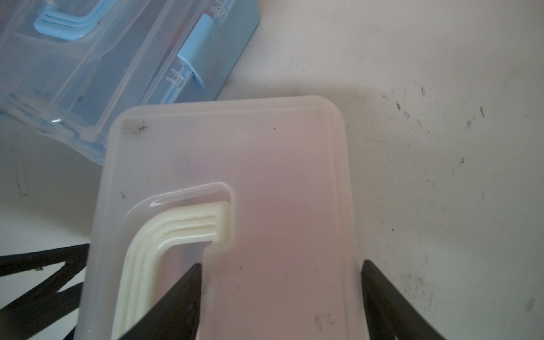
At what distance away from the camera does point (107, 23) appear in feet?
0.44

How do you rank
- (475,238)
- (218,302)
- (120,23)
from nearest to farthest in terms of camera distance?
(218,302), (120,23), (475,238)

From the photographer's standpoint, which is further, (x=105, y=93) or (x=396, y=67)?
(x=396, y=67)

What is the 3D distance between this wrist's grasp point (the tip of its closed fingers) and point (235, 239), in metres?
0.03

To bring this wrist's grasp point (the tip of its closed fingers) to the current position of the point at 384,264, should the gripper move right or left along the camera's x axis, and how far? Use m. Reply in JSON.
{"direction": "right", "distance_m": 0.117}

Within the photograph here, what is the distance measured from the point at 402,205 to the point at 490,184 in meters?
0.10

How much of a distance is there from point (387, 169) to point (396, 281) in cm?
11.2

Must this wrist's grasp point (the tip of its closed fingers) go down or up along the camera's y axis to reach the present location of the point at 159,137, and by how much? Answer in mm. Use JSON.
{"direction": "up", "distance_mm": 68}

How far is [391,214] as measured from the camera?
0.699 ft

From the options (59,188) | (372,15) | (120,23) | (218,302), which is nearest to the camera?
(218,302)

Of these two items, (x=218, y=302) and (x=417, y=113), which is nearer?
(x=218, y=302)

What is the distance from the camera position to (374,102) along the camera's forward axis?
0.24 metres

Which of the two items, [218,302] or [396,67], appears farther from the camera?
[396,67]

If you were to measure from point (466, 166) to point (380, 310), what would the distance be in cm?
23.7

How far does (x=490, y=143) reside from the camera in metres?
0.23

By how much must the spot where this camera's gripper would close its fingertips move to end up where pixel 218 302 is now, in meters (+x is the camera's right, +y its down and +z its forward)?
(-0.028, 0.011, -0.002)

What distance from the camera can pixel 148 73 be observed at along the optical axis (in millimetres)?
166

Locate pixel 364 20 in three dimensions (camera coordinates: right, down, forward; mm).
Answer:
(130, -197, 272)

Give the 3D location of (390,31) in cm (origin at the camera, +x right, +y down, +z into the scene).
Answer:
(16.3, -17.9, 26.6)

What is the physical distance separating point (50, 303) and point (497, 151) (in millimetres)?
440

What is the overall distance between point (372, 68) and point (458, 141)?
132mm

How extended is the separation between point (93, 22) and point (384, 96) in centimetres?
28.9

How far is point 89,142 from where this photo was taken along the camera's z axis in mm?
153

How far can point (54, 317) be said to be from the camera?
13.4 centimetres

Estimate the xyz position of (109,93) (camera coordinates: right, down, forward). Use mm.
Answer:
(-134, -56, 155)

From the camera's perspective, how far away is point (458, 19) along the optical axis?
0.871 ft

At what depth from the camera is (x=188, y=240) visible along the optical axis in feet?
0.34
